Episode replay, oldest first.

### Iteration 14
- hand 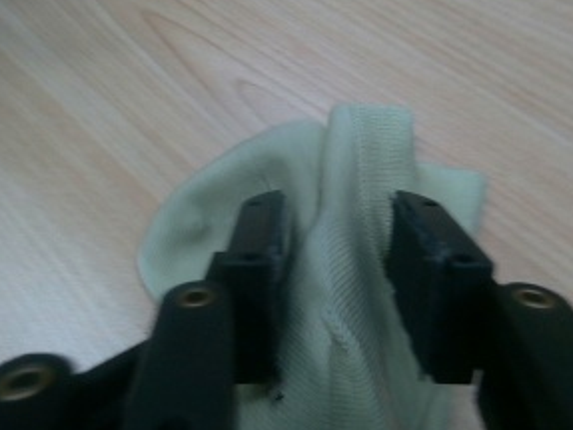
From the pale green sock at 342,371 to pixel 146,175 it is 8 cm.
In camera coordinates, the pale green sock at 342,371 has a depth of 8 cm.

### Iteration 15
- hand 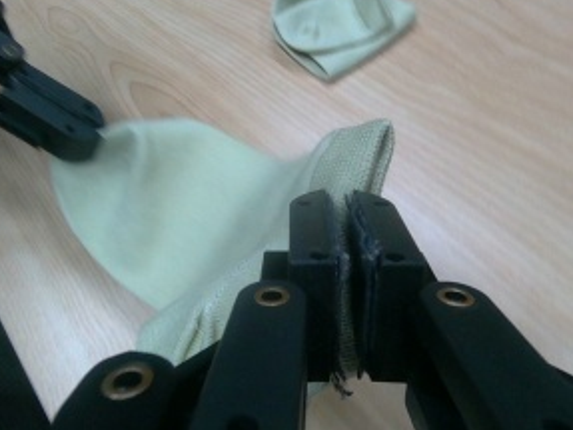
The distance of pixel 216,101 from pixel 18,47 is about 11 cm.
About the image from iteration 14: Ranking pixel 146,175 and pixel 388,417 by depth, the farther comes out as pixel 146,175.
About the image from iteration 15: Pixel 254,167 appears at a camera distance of 22 cm.

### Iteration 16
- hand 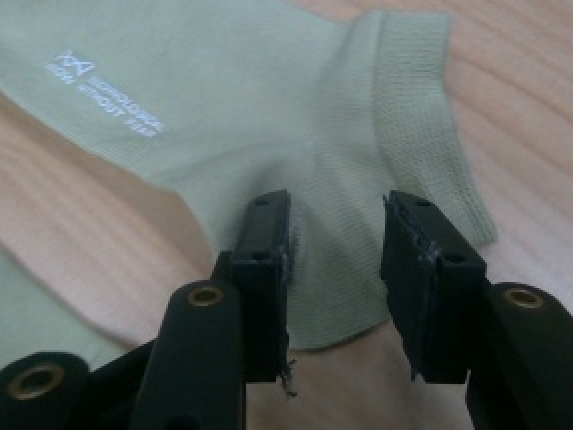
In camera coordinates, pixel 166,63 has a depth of 13 cm.
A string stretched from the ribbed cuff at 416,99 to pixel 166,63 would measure 7 cm.

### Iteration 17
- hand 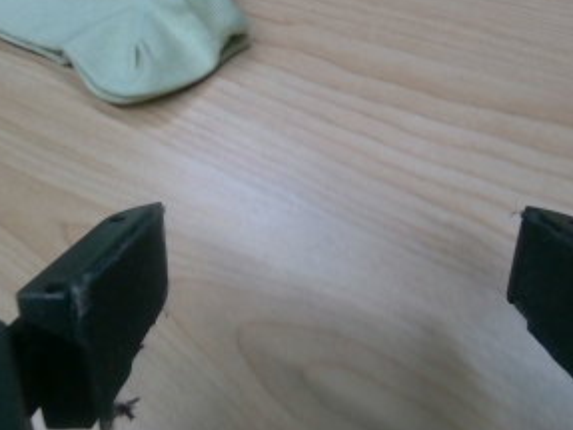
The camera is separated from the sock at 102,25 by 19 cm.
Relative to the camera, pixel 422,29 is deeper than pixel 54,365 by 12 cm.

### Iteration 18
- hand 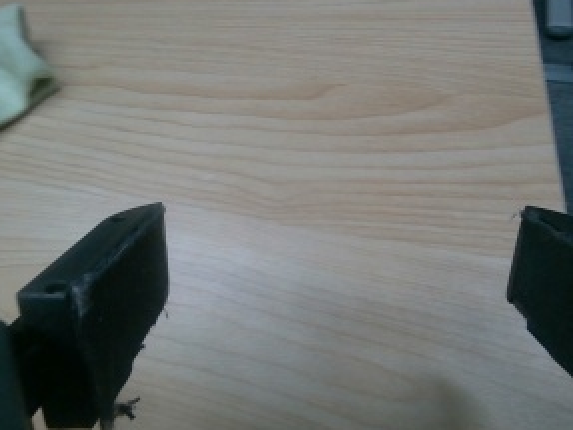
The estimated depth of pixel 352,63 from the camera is 22 cm.
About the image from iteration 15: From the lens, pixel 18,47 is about 19 cm away.
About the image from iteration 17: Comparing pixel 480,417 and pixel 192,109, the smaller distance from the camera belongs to pixel 480,417.
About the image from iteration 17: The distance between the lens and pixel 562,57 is 17 cm.
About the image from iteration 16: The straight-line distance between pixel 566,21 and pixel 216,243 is 13 cm.
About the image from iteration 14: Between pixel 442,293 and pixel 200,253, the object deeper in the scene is pixel 200,253.
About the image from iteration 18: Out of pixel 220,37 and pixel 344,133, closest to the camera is pixel 344,133.
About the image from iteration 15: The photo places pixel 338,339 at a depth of 8 cm.
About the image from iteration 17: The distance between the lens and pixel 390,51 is 18 cm.
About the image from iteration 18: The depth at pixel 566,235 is 8 cm.
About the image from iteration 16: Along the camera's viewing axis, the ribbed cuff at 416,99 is 11 cm out.
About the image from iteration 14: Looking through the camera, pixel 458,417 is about 9 cm away.
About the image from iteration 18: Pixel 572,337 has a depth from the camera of 8 cm.
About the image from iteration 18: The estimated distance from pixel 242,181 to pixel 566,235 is 12 cm.
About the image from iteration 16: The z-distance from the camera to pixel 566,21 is 13 cm.
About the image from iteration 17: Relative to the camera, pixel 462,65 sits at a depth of 17 cm.
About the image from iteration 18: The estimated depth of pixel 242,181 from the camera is 17 cm.
